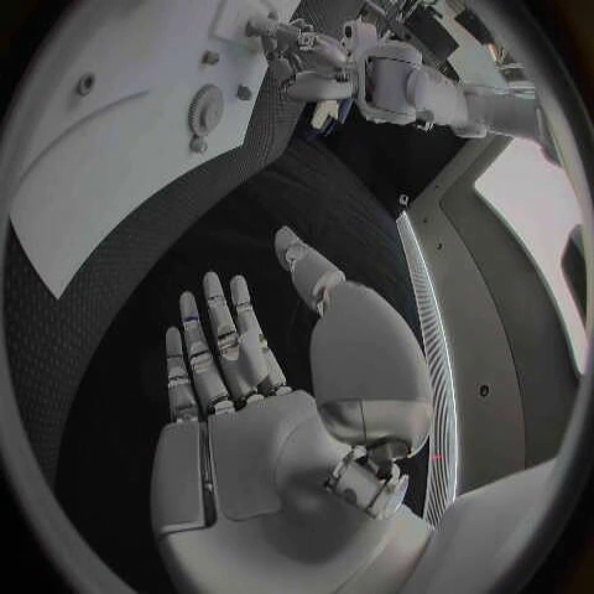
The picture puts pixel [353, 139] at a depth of 205.1 centimetres.
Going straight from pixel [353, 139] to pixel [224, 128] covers 274.4 centimetres.
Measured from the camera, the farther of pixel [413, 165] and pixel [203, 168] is pixel [413, 165].
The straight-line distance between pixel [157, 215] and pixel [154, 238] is 3.4 centimetres.
